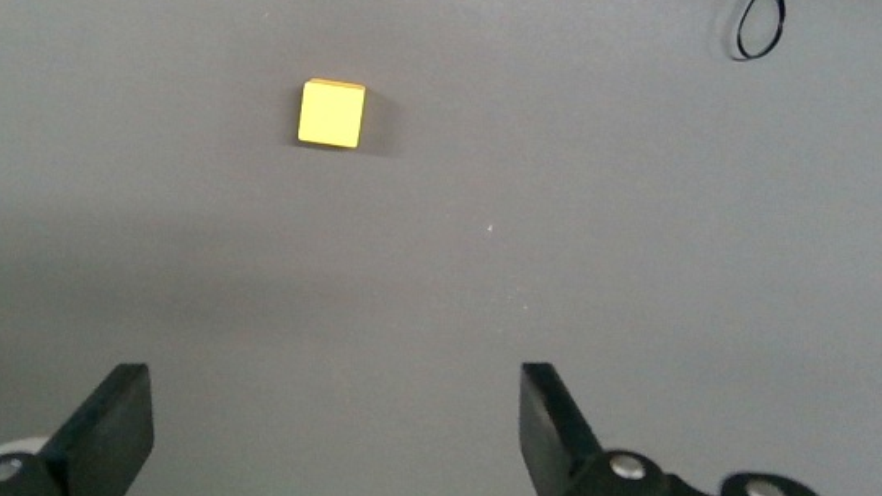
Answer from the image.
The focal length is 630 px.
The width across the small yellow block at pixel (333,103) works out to 0.049 m.
